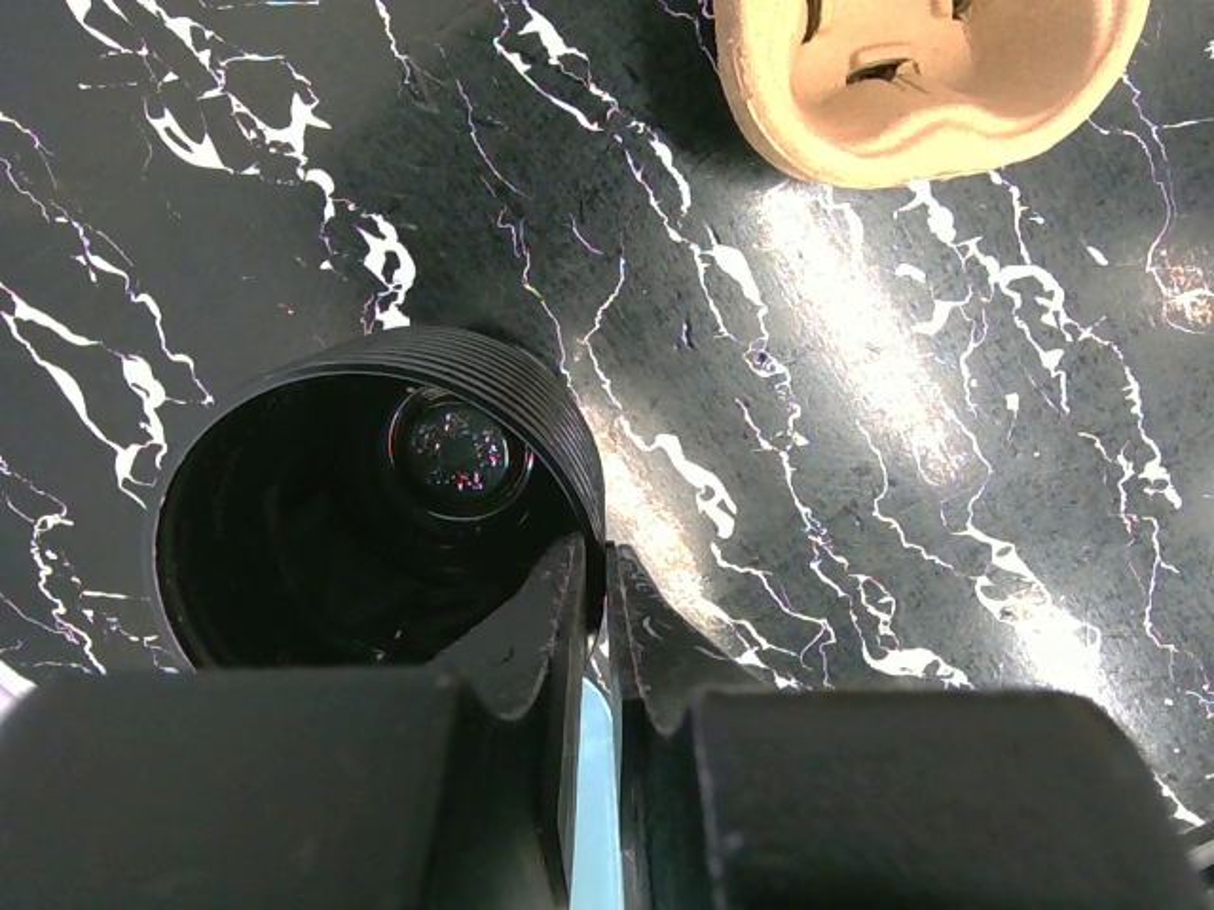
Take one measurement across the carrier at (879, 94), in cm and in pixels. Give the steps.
Physical span ~ 9.9 cm
Edges: (727, 94), (1106, 94)
Apparent span = 1106 - 727 = 379 px
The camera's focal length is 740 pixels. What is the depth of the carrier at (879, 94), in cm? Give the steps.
Distance from the camera = focal length * physical span / apparent span = 740 * 9.9 / 379 = 19.3 cm
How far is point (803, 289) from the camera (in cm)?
27.2
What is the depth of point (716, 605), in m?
0.316
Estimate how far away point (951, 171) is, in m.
0.199
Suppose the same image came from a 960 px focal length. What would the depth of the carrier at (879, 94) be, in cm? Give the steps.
Distance from the camera = focal length * physical span / apparent span = 960 * 9.9 / 379 = 25.1 cm
